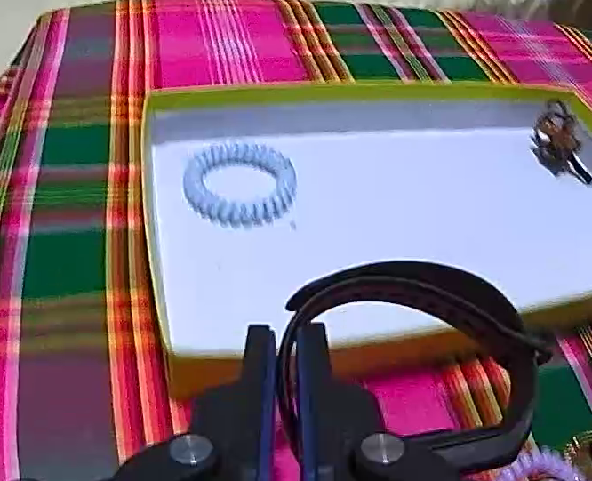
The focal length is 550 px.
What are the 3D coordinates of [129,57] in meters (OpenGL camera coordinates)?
(-0.109, 0.119, -0.331)

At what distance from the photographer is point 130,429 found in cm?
18.0

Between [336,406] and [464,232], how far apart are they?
0.637 feet

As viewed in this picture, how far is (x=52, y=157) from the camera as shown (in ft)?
0.855

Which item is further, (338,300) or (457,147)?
(457,147)

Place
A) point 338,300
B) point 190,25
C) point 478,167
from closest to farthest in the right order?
point 338,300 < point 478,167 < point 190,25

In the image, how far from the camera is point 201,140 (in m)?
0.283

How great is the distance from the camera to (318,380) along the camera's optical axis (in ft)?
0.334

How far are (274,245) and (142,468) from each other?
175mm

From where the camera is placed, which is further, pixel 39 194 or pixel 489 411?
pixel 39 194

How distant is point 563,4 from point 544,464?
2.834 feet

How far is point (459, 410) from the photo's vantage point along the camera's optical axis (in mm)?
205

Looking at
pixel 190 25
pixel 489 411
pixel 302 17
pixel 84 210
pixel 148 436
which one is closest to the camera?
pixel 148 436

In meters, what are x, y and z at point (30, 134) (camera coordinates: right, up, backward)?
(-0.144, 0.056, -0.269)

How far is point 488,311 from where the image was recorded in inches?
5.29

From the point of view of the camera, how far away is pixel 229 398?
3.79 inches

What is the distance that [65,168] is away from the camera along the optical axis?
10.12 inches

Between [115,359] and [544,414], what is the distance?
17.6 centimetres

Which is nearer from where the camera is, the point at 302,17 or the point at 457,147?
the point at 457,147

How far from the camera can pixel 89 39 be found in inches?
13.38

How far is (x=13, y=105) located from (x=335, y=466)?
0.970ft

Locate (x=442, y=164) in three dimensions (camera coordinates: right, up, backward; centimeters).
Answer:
(8.3, 4.2, -30.1)

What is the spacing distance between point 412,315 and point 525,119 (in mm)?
183
